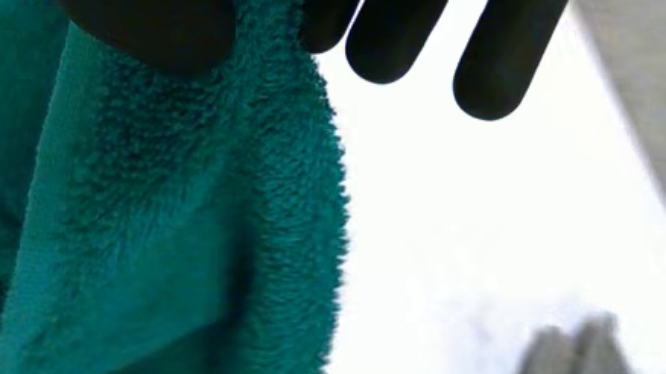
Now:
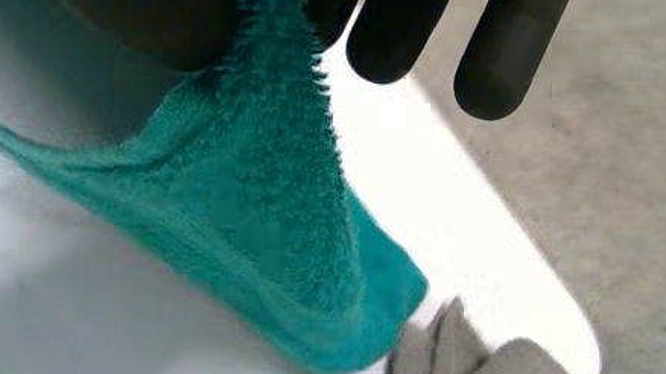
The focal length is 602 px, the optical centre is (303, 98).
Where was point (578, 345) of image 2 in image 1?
out of view
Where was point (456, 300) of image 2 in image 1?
[607, 316]
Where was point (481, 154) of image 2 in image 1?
[658, 160]
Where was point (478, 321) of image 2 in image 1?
[626, 345]
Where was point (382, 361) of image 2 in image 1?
[517, 360]
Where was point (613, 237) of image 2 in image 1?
out of view
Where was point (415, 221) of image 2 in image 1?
[575, 218]
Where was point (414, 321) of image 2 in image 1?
[556, 324]
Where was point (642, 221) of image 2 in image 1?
out of view
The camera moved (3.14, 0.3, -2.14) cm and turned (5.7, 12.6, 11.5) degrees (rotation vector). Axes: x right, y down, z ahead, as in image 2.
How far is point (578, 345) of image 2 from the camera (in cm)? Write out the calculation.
In image 1: out of view, so can't triangulate
Depth by eye ≈ 62.7 cm
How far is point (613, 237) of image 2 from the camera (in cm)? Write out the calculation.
In image 1: out of view, so can't triangulate
Depth by eye ≈ 65.8 cm
